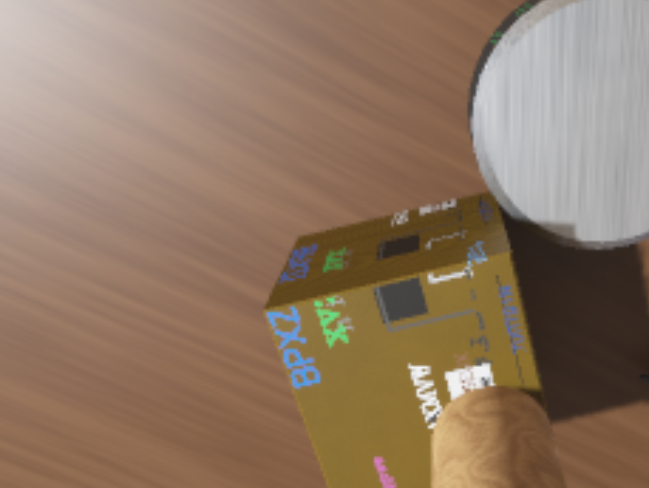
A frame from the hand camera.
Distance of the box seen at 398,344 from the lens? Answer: 226 millimetres
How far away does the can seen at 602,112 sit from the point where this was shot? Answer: 224 millimetres
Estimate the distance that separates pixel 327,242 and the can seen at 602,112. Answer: 104 millimetres
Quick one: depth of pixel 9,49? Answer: 279 millimetres
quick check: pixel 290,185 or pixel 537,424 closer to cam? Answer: pixel 537,424
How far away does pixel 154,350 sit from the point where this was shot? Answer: 312 millimetres
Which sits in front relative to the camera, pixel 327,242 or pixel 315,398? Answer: pixel 315,398
